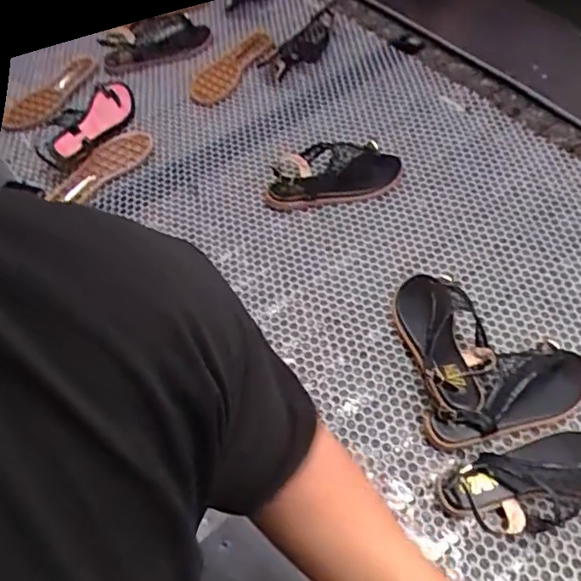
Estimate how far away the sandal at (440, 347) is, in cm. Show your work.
Opposite edges: (413, 275), (481, 406)
True size ≈ 20.5 cm
Apparent size = sqrt((481 - 413)^2 + (406 - 275)^2) = 148 px
Focal length ≈ 590 px
Distance = focal length * true size / apparent size = 590 * 20.5 / 148 = 81.7 cm
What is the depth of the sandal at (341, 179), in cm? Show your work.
Opposite edges: (266, 187), (402, 166)
True size ≈ 24.3 cm
Apparent size = sqrt((402 - 266)^2 + (187 - 166)^2) = 138 px
Distance = focal length * true size / apparent size = 590 * 24.3 / 138 = 103.9 cm
